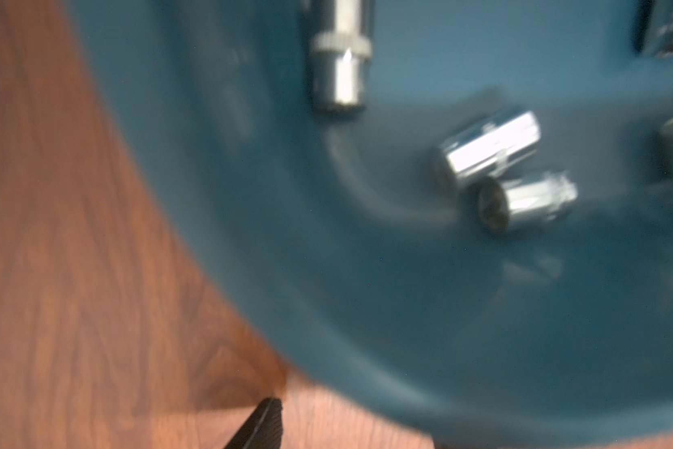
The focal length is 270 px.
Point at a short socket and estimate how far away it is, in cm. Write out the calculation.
Pixel: (520, 203)
Edges: (525, 176), (531, 226)
Size in the image = √((531 - 525)² + (226 - 176)²) = 50 px
True size ≈ 1.4 cm
Depth = focal length × true size / size in the image = 270 × 1.4 / 50 = 7.6 cm
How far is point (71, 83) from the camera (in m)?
0.074
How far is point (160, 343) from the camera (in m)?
0.095
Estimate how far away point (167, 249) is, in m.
0.087
